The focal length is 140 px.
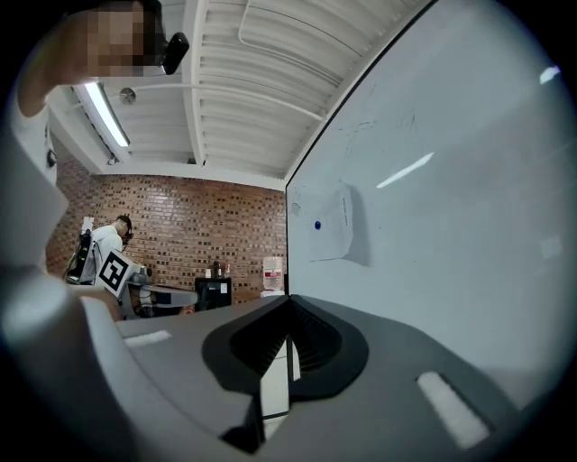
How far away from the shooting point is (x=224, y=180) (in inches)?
76.11

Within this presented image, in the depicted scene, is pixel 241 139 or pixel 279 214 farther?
pixel 279 214

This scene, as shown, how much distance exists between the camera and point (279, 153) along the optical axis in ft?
5.89

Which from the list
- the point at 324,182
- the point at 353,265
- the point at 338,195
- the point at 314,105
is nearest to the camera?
the point at 353,265

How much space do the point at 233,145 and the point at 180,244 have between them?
1528 mm

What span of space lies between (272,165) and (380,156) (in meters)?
2.06

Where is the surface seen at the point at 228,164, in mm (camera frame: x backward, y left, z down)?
(-1946, 970, -1034)

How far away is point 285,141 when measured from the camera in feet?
5.19

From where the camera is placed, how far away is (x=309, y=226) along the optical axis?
0.49m

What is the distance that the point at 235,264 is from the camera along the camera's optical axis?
181.5cm

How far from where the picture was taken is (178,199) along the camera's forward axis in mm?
1649

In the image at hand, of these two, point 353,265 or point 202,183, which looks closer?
point 353,265

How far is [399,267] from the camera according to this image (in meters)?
0.18

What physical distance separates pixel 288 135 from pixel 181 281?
238.1 cm

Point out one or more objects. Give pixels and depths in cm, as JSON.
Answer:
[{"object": "sheet", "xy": [333, 225], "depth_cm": 35.8}]

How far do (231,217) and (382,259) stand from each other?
1.99 metres

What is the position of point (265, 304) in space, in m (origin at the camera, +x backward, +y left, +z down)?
(-0.089, 0.017, 0.053)

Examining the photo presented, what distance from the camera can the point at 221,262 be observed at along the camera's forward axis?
175.4 cm
